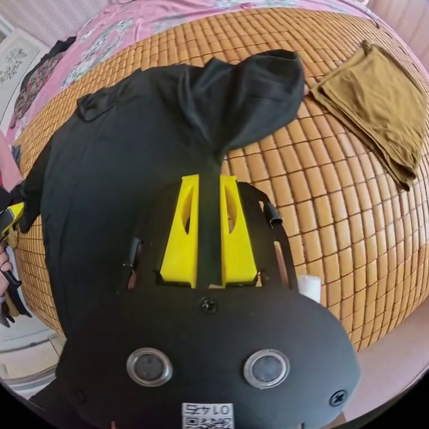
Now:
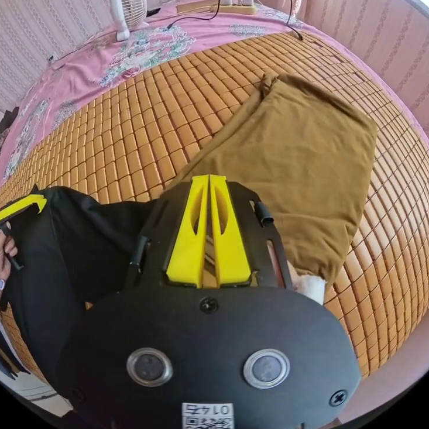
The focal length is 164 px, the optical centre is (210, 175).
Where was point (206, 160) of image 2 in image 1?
[346, 72]
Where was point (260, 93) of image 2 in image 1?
[364, 51]
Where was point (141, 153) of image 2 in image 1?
hidden
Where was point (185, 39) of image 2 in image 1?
out of view
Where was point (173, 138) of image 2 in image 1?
[314, 54]
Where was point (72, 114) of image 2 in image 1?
[183, 23]
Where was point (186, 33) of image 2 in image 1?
out of view
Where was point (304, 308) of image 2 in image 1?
on the gripper
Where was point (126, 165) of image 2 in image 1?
hidden
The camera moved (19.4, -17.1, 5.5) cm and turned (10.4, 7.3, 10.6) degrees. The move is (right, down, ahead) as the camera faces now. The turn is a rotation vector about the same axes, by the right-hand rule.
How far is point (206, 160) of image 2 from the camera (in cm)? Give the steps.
Same point in image 1: (346, 72)
Lens distortion: too large to triangulate
Estimated depth ≈ 21.6 cm
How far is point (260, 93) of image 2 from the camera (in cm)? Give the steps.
Same point in image 1: (364, 51)
Lens distortion: too large to triangulate
Estimated depth ≈ 25.9 cm
